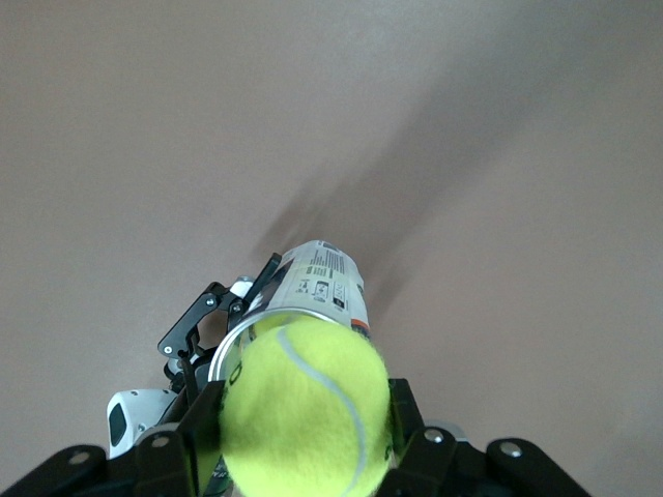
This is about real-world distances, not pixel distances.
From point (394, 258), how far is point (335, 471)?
0.298m

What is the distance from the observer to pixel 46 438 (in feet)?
1.557

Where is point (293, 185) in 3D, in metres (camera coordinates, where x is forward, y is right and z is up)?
(0.394, -0.039, 0.063)

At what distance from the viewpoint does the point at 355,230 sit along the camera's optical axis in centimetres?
40.3

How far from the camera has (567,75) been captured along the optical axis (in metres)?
0.362

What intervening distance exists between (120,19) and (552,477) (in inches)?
17.62

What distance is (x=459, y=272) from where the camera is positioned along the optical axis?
1.348 feet

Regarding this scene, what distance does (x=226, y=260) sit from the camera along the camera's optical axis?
1.353ft

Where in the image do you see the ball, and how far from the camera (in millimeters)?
(306, 405), 126 millimeters

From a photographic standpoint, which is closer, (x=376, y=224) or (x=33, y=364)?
(x=376, y=224)

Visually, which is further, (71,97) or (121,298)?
(121,298)

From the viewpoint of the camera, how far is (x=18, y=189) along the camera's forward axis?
399 mm

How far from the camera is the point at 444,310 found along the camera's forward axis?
422mm

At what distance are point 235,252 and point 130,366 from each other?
0.185 metres

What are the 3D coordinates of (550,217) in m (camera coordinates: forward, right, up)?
(0.394, 0.215, 0.032)

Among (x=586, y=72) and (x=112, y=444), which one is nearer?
(x=112, y=444)

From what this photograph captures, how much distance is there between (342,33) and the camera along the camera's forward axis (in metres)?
0.359

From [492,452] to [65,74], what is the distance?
45.3 centimetres
